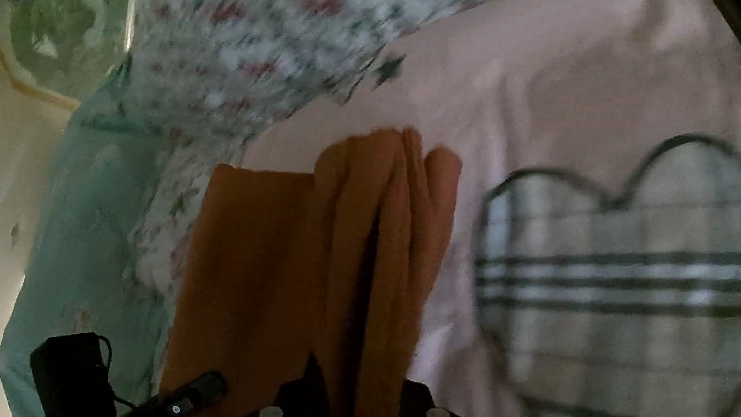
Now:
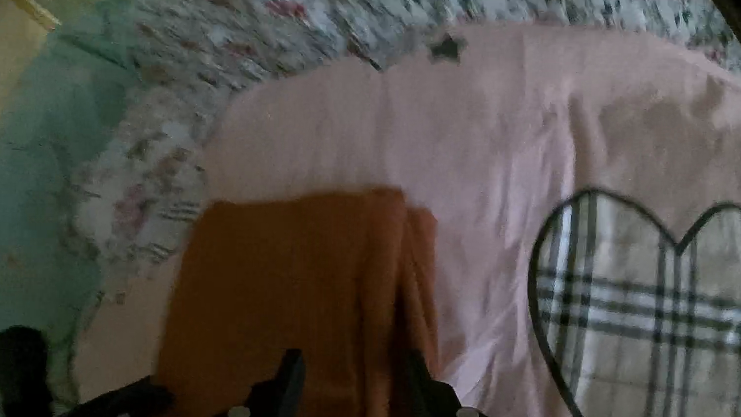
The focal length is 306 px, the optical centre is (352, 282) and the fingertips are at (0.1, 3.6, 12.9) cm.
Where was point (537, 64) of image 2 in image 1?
[463, 57]
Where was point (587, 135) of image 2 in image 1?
[513, 116]
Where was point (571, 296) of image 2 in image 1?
[508, 279]
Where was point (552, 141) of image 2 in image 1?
[480, 133]
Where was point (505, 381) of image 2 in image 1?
[454, 367]
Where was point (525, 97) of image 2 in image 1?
[452, 97]
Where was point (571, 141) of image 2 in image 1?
[499, 127]
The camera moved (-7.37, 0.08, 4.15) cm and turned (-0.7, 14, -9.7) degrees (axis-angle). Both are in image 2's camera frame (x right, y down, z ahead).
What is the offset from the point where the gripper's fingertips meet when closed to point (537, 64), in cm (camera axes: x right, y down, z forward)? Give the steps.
In image 1: (463, 57)
Lens distortion: too large to triangulate
Depth ~ 15.8 cm
Right of the camera ~ 14.4 cm
Down from the camera ~ -16.9 cm
Offset = (right, down, depth) - fingertips = (14.4, -16.9, 15.8) - (0.1, 3.6, 12.9) = (14.3, -20.5, 2.9) cm
If I closed now, would that point be between the fingertips? no
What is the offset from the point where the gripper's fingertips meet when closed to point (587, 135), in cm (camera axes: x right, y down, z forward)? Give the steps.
In image 1: (513, 116)
Lens distortion: too large to triangulate
Depth ~ 13.9 cm
Right of the camera ~ 15.6 cm
Down from the camera ~ -9.7 cm
Offset = (right, down, depth) - fingertips = (15.6, -9.7, 13.9) - (0.1, 3.6, 12.9) = (15.5, -13.3, 1.0) cm
If I closed now, would that point be between the fingertips? no
